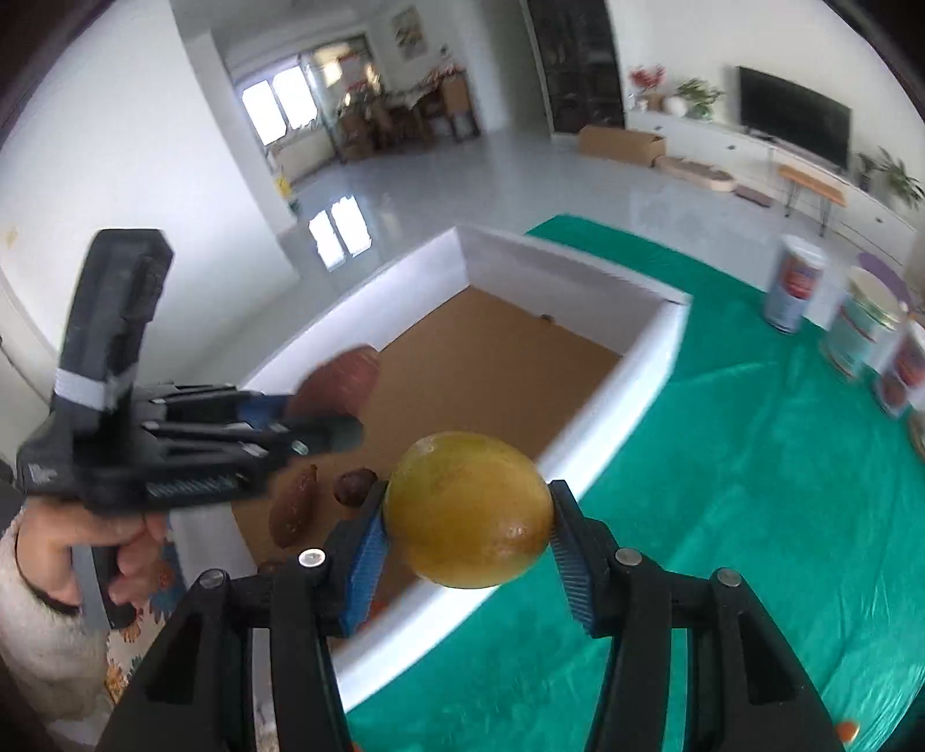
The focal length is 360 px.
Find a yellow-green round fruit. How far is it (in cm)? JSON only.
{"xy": [469, 509], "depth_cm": 9.4}
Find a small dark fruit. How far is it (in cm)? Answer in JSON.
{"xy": [354, 487], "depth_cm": 30.1}
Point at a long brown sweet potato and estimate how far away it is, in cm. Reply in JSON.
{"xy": [295, 507], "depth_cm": 30.1}
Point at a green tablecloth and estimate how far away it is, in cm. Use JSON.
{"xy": [752, 492], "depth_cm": 23.7}
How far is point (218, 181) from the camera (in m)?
1.198
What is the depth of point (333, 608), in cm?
6.2
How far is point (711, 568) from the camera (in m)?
0.214
